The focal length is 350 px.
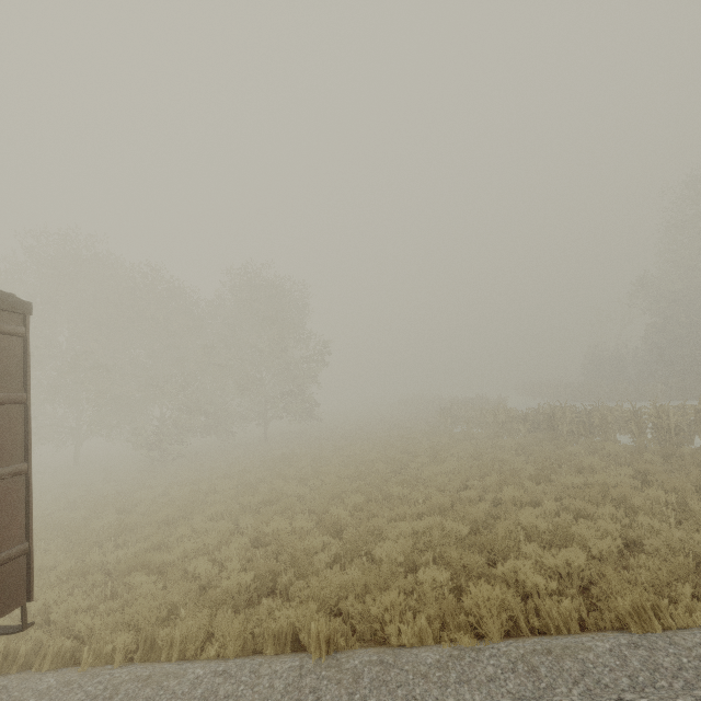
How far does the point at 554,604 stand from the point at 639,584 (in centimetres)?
139

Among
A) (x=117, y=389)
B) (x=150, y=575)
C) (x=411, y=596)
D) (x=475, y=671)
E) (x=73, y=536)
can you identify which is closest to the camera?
(x=475, y=671)

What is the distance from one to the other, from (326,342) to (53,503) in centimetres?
1819

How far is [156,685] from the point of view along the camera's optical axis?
4359mm

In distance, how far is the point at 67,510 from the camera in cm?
1447

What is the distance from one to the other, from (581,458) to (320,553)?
10.6 meters

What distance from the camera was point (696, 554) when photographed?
20.5 feet

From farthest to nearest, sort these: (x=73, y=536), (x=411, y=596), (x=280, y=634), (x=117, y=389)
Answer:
(x=117, y=389) > (x=73, y=536) > (x=411, y=596) > (x=280, y=634)

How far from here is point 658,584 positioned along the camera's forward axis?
526 centimetres

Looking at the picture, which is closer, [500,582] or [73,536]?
[500,582]

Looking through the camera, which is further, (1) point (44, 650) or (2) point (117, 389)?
(2) point (117, 389)

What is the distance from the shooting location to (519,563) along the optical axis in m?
5.84

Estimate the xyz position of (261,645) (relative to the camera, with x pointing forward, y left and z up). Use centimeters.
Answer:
(530, 135, -446)

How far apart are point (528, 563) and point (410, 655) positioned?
9.09 feet

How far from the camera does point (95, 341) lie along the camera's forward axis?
22359mm

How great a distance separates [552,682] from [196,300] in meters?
25.6

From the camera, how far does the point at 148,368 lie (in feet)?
76.8

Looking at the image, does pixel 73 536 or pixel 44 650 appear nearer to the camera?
pixel 44 650

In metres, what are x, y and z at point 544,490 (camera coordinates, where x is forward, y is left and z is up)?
(10.25, -5.69, -4.08)

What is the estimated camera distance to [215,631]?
5.52 m

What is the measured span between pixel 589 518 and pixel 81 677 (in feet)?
32.0

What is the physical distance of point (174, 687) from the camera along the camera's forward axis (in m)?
4.29

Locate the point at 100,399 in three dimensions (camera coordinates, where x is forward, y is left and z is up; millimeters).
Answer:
(21531, 15375, -2994)
